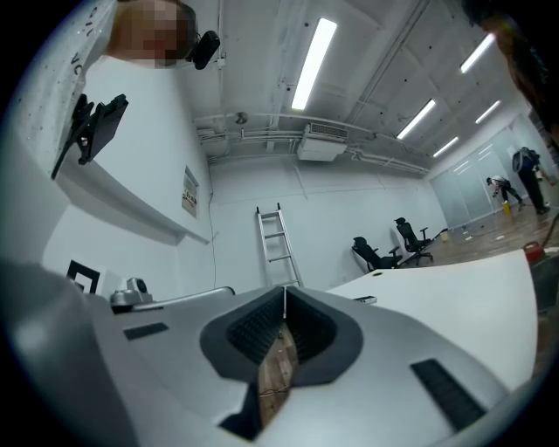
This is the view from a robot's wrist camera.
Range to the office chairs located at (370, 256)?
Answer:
~2.04 m
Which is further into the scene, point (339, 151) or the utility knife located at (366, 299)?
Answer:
point (339, 151)
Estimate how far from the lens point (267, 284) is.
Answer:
~1.88 m
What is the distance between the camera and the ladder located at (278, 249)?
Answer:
~2.09 m
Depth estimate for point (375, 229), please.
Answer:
~2.72 m
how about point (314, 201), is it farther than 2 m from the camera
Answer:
yes
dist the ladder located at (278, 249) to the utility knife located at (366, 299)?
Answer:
~1.74 m
